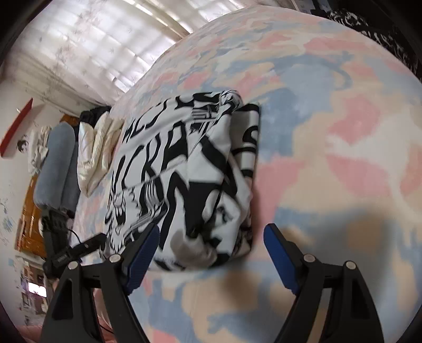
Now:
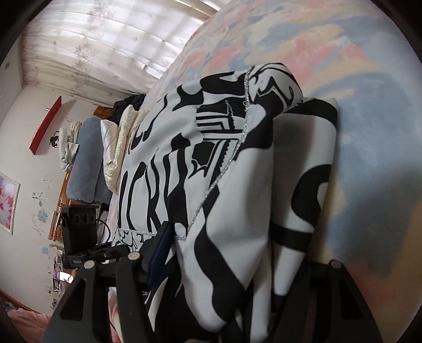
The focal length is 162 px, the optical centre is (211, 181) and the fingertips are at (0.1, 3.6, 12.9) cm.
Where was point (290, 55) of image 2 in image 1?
[241, 82]
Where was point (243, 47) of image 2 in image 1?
[211, 74]
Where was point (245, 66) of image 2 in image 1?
[213, 87]
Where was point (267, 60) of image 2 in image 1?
[227, 84]
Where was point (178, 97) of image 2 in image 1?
[176, 103]
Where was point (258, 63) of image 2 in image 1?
[225, 88]
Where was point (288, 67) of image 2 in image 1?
[239, 90]
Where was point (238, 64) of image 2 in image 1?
[208, 86]
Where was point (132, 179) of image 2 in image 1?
[131, 156]
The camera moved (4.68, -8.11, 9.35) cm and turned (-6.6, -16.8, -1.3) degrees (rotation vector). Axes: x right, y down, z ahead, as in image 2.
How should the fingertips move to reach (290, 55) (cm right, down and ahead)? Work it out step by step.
Match in image 1: (241, 82)
Lens distortion: too large to triangulate
Depth by eye: about 11.0 cm
Right of the camera: about 7.9 cm
Down from the camera: about -12.6 cm
From the fingertips = (right, down, depth) - fingertips = (7.9, -12.6, 11.0) - (0.1, 3.6, 12.9) = (7.8, -16.2, -1.9) cm
Between the fingers? no
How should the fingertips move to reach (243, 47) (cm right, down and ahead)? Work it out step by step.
Match in image 1: (211, 74)
Lens distortion: too large to triangulate
Depth by eye: about 19.1 cm
Right of the camera: about 5.1 cm
Down from the camera: about -21.8 cm
From the fingertips = (right, down, depth) - fingertips = (5.1, -21.8, 19.1) - (0.1, 3.6, 12.9) = (5.0, -25.4, 6.2) cm
Between the fingers? no
